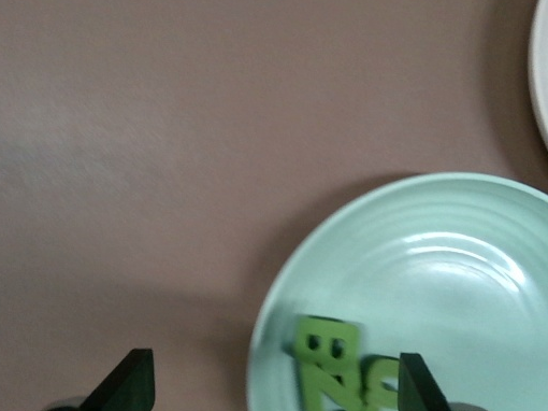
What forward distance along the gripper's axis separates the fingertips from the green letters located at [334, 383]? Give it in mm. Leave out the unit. 41
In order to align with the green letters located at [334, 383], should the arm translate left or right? right
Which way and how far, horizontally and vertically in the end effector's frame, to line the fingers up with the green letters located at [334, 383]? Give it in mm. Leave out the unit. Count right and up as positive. (26, -26)
